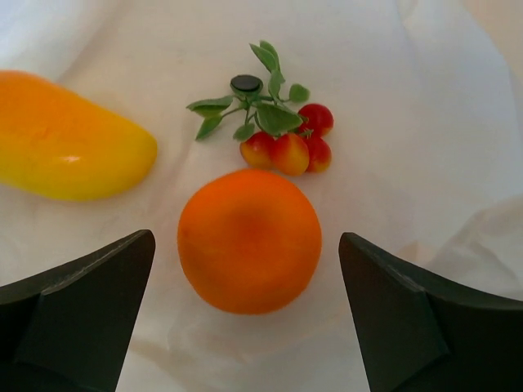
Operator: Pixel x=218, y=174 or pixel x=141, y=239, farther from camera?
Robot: pixel x=218, y=174
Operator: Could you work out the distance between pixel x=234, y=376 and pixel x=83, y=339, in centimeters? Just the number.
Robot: 11.5
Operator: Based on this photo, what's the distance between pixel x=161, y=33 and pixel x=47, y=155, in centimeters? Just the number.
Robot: 13.3
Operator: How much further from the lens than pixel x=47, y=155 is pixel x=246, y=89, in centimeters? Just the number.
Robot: 4.6
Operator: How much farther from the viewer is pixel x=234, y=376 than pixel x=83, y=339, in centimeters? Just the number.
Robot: 9.1
